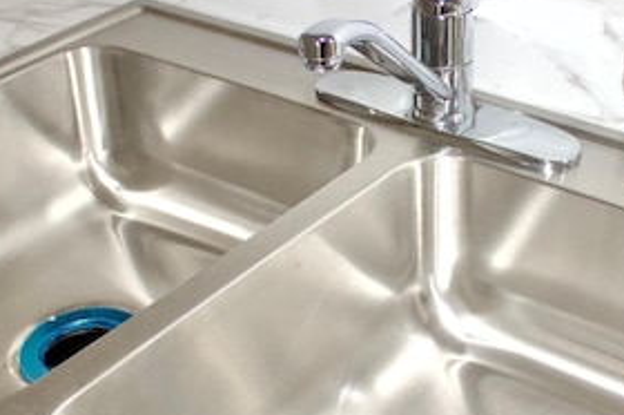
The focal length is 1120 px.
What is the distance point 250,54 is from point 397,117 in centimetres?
21

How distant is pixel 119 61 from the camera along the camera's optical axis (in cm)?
117

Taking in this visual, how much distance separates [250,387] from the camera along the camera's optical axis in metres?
0.88

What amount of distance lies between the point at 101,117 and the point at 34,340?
273 millimetres

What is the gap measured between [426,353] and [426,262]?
81 mm

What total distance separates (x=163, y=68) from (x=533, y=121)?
0.39m

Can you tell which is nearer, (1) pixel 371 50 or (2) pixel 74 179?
(1) pixel 371 50

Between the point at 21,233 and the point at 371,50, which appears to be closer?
the point at 371,50

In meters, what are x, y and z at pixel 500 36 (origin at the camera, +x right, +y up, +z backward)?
(0.17, 0.16, -1.01)

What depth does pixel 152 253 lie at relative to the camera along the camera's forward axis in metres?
1.13

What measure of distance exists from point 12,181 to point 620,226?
609 millimetres

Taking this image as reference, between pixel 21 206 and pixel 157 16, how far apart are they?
25cm

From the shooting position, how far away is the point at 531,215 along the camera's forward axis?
3.07 feet

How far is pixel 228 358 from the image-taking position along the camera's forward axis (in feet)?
2.76

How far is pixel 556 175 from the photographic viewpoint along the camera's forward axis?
0.92 metres

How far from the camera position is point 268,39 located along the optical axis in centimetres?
116

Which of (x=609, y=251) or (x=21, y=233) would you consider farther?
(x=21, y=233)

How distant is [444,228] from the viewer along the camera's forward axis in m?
0.99

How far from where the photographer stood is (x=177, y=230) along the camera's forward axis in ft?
3.75

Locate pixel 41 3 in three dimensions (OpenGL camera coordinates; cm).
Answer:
(-30, 23, -127)

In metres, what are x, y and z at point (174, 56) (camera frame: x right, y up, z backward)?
(-0.14, 0.15, -1.14)
